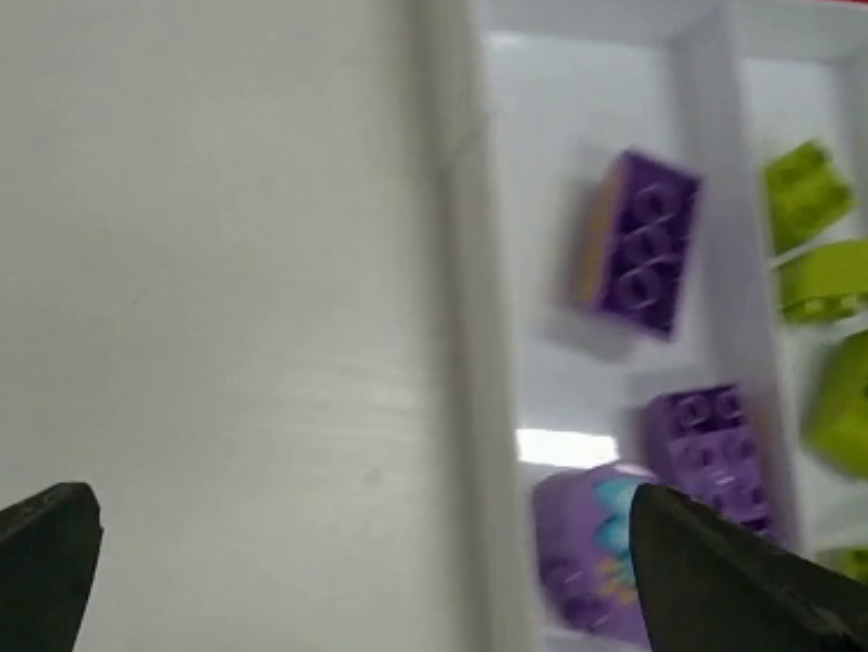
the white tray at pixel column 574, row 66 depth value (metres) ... 0.34
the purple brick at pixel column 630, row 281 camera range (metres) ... 0.31
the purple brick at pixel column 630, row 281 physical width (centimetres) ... 4
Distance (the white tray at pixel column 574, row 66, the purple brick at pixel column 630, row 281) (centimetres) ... 9
